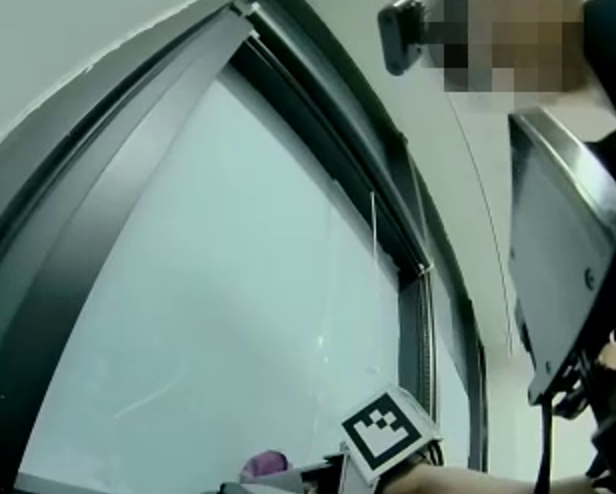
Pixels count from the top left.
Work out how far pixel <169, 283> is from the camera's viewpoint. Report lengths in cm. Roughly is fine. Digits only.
30
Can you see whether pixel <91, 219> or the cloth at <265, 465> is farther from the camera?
cloth at <265, 465>
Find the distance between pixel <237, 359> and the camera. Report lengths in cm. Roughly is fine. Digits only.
34
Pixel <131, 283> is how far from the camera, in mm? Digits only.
259
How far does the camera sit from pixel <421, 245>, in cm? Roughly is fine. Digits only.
99
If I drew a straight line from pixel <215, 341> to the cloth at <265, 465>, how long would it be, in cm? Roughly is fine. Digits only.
16
